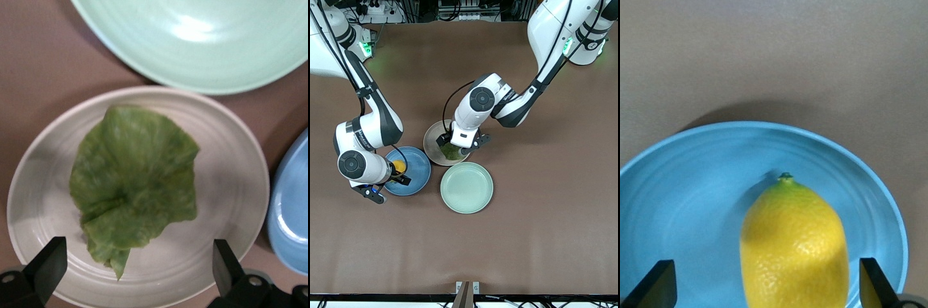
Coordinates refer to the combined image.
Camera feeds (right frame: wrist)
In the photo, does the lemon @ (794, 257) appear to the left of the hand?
No

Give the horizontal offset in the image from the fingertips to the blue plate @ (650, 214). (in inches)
3.1 inches left

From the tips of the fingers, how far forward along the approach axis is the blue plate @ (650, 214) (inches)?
1.6 inches

